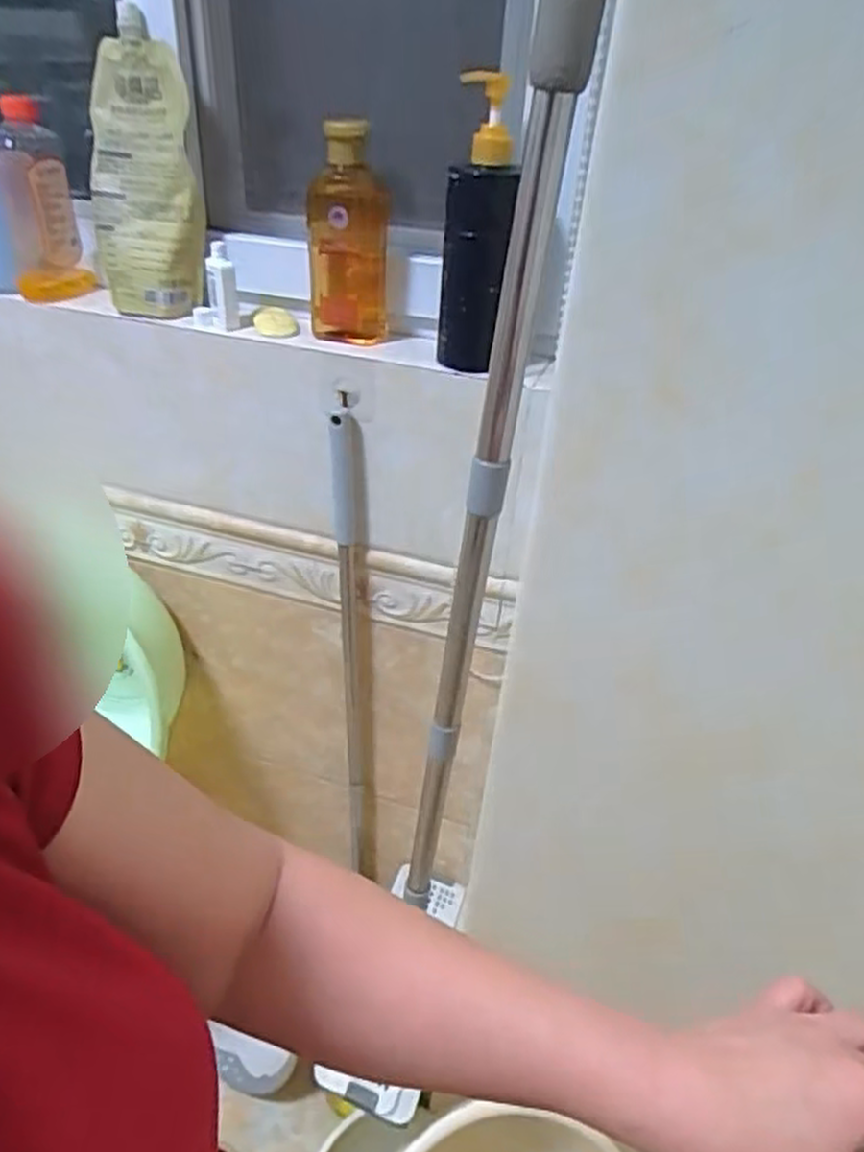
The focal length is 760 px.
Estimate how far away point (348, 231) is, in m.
0.645
